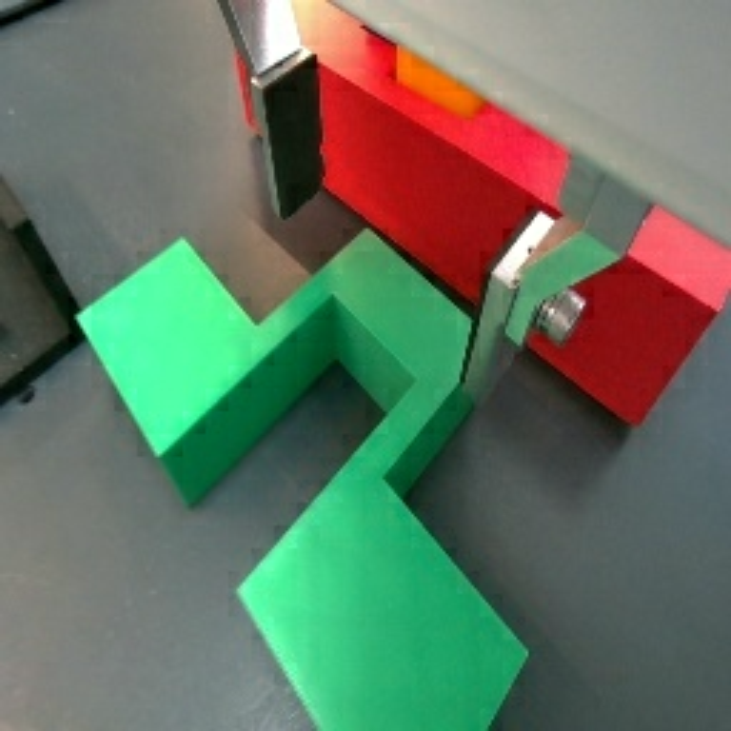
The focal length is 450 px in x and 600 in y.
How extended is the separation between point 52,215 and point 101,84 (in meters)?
0.101

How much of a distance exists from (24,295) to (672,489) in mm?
271

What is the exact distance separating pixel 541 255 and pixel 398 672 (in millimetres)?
82

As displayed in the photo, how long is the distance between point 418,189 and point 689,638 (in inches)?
5.88

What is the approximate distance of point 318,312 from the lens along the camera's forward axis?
6.36 inches

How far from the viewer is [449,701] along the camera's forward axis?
0.340 ft

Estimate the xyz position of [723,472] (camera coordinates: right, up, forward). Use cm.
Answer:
(13.3, -2.9, 16.0)

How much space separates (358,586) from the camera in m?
0.116

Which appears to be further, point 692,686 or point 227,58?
point 227,58

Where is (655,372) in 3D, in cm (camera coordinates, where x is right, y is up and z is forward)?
(9.9, -0.2, 14.6)

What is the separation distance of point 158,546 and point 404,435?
89 millimetres

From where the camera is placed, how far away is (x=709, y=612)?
5.47 inches

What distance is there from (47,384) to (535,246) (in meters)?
0.191

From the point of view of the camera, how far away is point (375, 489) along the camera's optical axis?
0.421ft

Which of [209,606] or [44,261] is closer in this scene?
[209,606]

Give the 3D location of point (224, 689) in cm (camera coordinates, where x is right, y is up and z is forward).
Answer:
(-4.0, -7.3, 13.2)

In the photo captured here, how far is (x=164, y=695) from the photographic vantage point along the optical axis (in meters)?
0.131

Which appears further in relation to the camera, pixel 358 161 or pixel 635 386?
pixel 358 161

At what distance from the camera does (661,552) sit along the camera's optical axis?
0.148m

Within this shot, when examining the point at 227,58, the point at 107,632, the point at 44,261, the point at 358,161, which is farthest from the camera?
the point at 227,58

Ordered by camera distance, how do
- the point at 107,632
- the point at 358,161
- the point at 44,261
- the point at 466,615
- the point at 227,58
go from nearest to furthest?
the point at 466,615 < the point at 107,632 < the point at 44,261 < the point at 358,161 < the point at 227,58

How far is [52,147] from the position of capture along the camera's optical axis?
0.262 m

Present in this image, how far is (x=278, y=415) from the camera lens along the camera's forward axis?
173 mm
